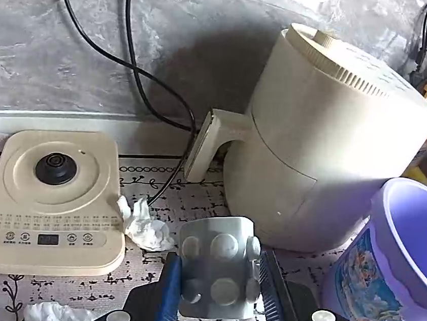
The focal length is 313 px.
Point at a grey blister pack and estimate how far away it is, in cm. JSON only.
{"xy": [219, 275], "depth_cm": 11.8}
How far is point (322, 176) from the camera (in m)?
0.324
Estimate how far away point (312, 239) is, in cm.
39.9
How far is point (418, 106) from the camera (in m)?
0.279
